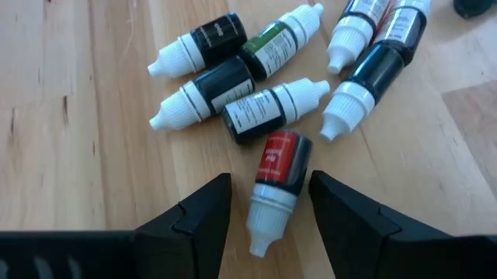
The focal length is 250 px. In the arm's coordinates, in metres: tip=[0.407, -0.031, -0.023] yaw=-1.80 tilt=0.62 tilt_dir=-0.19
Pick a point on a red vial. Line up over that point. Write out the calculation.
Red vial: at (279, 174)
Where the gripper would land: (273, 185)
Gap right in the picture ≈ 0.001 m
Gap up in the picture ≈ 0.001 m
Picture right, in the arm's axes = (cos(yaw), sin(yaw)) = (cos(-1.80), sin(-1.80)) = (-0.227, -0.974)
Picture up, in the arm's axes = (-sin(yaw), cos(yaw)) = (0.974, -0.227)
Move = gap right × picture right + gap up × picture up = 0.001 × (-0.227, -0.974) + 0.001 × (0.974, -0.227) = (0.001, -0.001) m
Goal = tip + move = (0.407, -0.031) + (0.001, -0.001) = (0.408, -0.032) m
Length of the move = √(0.001² + (-0.001)²) = 0.001 m
Lined up before moving (within 0.02 m)? 0.001 < 0.02, so yes
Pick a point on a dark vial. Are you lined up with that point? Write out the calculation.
Dark vial: at (272, 109)
Where the gripper would land: (273, 185)
Gap right in the picture ≈ -0.001 m
Gap up in the picture ≈ 0.025 m
Picture right, in the arm's axes = (cos(yaw), sin(yaw)) = (cos(-1.80), sin(-1.80)) = (-0.227, -0.974)
Picture up, in the arm's axes = (-sin(yaw), cos(yaw)) = (0.974, -0.227)
Move = gap right × picture right + gap up × picture up = -0.001 × (-0.227, -0.974) + 0.025 × (0.974, -0.227) = (0.025, -0.005) m
Goal = tip + move = (0.407, -0.031) + (0.025, -0.005) = (0.432, -0.036) m
Length of the move = √(0.025² + (-0.005)²) = 0.025 m
Lined up (within 0.02 m)? 0.025 ≥ 0.02, so no
